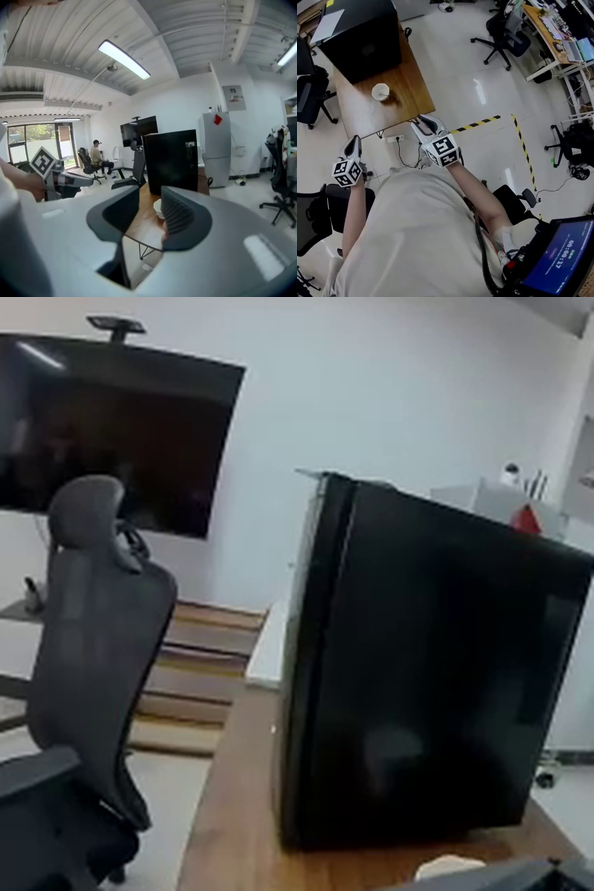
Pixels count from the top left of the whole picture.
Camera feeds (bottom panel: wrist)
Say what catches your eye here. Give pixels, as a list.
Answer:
- cup (451, 864)

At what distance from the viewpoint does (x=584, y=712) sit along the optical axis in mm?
2079

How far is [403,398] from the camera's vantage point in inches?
82.20

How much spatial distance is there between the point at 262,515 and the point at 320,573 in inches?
68.75

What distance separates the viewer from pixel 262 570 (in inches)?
87.24

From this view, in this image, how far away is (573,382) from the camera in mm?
1964

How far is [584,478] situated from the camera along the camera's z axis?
1.904 metres

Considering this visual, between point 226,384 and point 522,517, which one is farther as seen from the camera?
point 226,384

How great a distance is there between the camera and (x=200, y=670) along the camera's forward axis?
7.129 ft

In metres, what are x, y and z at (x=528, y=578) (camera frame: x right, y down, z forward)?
(0.280, -0.027, 0.476)

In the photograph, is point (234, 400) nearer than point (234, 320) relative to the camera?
Yes

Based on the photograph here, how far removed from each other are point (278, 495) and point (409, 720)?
5.874ft

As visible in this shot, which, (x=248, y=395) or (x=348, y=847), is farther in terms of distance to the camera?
(x=248, y=395)

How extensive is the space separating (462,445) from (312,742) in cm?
202.2

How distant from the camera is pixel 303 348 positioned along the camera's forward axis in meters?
2.082

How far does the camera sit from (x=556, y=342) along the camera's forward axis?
2005 millimetres

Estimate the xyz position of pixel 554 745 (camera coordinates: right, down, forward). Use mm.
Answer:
(1468, 928, 2099)

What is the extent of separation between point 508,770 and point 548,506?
1.497 metres
